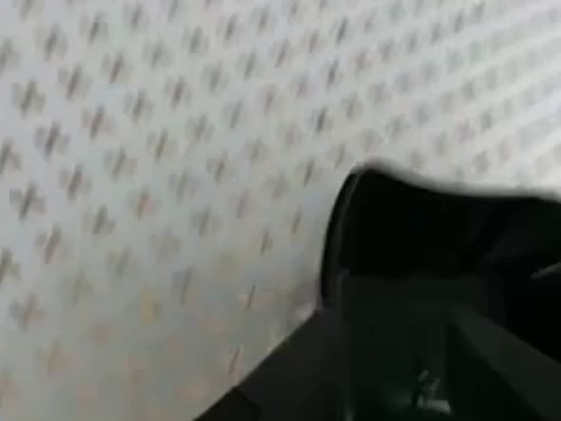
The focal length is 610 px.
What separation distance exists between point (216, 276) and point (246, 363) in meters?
0.023

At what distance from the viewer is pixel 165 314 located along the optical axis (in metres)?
0.151

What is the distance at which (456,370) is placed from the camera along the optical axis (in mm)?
104

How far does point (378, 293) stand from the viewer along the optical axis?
0.131m

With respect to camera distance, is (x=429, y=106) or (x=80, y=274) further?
(x=429, y=106)

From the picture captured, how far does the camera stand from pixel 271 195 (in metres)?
0.168

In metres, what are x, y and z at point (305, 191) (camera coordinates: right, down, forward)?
(0.007, -0.005, 0.172)

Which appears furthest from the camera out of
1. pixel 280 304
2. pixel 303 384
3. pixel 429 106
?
pixel 429 106

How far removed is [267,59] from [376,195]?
0.062 metres

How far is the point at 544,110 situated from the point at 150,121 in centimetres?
13.6

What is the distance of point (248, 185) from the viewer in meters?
0.167

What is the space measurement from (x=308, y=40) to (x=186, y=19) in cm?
3.6

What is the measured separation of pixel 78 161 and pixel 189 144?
2.7cm

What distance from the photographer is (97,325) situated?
0.145 m

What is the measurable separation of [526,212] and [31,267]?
117 millimetres

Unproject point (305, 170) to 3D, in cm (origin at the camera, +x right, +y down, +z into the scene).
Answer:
(0.7, -1.1, 17.4)

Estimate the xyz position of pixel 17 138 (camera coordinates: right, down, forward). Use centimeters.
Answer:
(-6.0, -1.6, 15.0)

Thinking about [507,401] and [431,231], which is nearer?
[507,401]

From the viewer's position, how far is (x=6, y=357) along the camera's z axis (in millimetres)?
137

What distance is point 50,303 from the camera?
5.62 inches

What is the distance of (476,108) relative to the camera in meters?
0.201

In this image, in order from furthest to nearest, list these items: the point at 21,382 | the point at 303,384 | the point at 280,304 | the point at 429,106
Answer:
the point at 429,106 → the point at 280,304 → the point at 21,382 → the point at 303,384

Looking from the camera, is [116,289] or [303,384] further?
[116,289]
